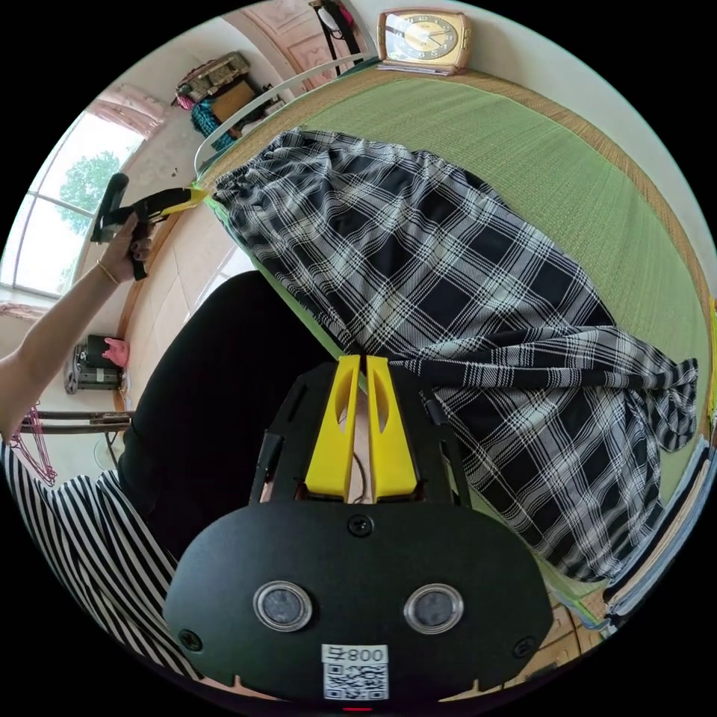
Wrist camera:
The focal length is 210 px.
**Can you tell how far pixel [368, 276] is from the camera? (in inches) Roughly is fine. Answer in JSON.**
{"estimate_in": 6}

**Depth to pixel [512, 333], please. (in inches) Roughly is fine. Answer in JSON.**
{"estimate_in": 5}

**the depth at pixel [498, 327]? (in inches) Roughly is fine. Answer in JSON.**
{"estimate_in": 5}

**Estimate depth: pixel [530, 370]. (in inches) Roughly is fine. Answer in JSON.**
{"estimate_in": 5}

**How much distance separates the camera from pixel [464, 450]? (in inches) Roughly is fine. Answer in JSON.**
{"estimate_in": 6}

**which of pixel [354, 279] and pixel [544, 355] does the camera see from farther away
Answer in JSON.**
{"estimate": "pixel [354, 279]"}

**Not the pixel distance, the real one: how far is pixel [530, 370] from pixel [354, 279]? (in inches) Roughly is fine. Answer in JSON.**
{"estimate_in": 6}

